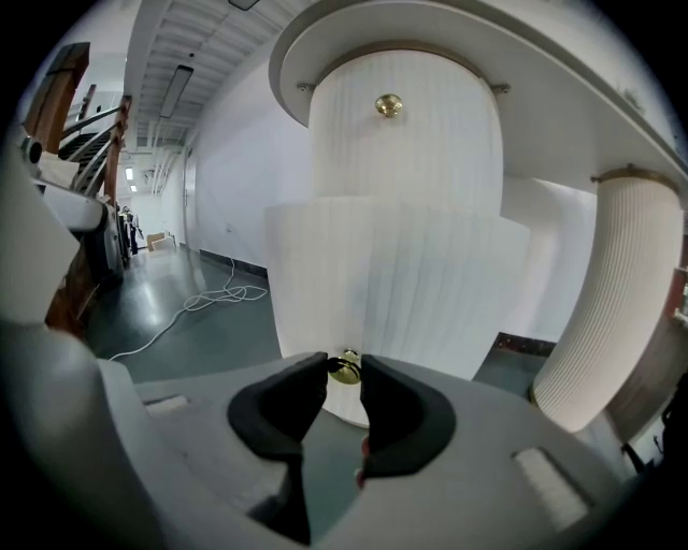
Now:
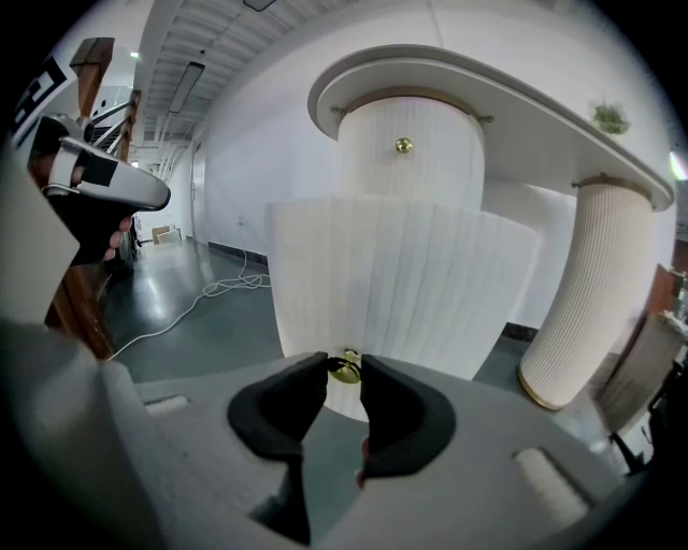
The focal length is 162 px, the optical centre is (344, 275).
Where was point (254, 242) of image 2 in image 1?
[241, 249]
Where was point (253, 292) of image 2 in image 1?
[237, 305]
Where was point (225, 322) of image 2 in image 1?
[202, 341]
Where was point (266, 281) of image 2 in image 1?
[251, 293]
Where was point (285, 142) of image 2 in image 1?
[270, 143]
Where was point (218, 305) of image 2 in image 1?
[198, 321]
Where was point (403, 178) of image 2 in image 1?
[392, 154]
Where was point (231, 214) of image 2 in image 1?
[220, 221]
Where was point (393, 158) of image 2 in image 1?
[375, 125]
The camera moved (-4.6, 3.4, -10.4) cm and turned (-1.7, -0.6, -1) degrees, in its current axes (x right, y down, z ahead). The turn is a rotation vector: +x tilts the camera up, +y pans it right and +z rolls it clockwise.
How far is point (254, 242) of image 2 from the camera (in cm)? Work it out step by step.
Match in image 1: (241, 249)
Lens distortion: too large to triangulate
Estimated depth ≈ 144.3 cm
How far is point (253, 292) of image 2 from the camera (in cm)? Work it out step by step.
Match in image 1: (237, 305)
Lens distortion: too large to triangulate
Estimated depth ≈ 95.5 cm
